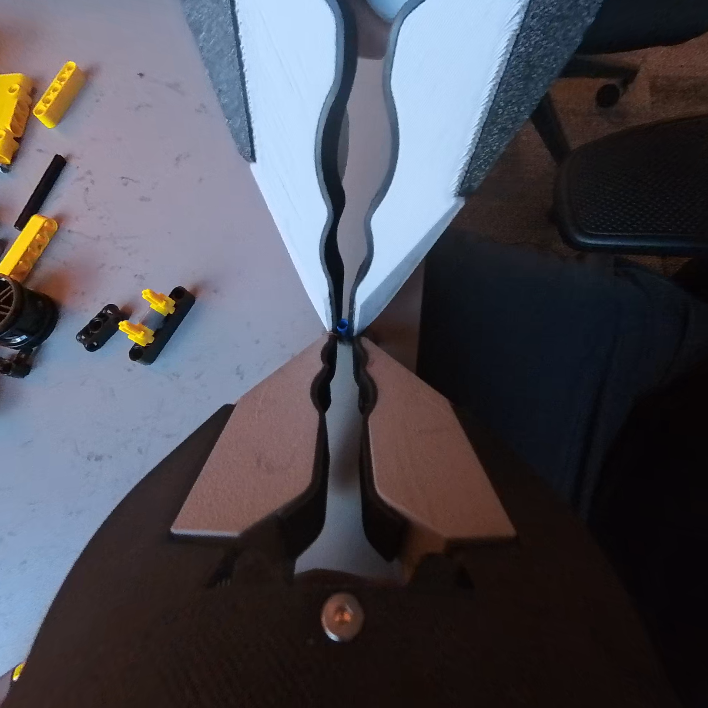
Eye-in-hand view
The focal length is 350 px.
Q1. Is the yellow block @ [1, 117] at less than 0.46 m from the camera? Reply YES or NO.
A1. YES.

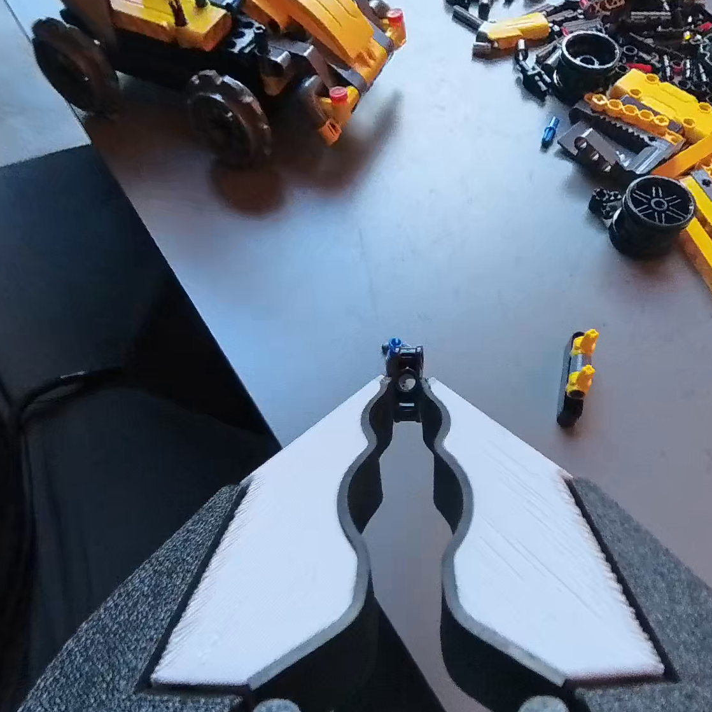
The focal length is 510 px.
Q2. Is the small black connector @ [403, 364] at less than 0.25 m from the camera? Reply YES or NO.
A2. YES.

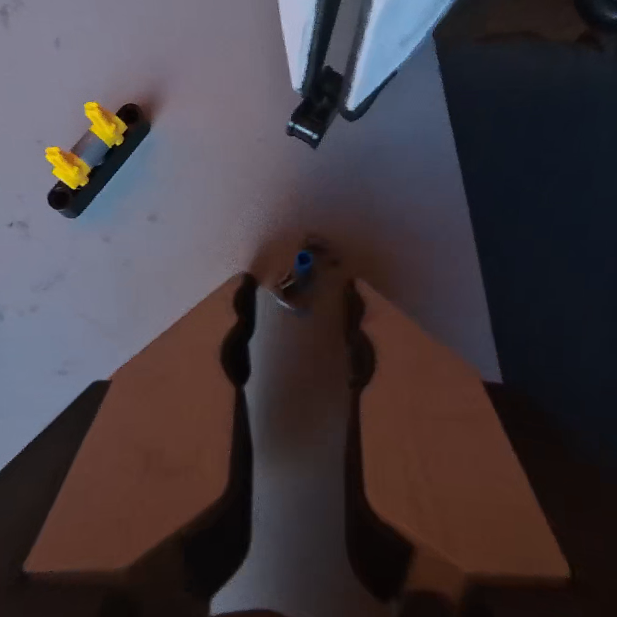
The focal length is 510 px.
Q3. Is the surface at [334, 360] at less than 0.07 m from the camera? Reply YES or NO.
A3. NO.

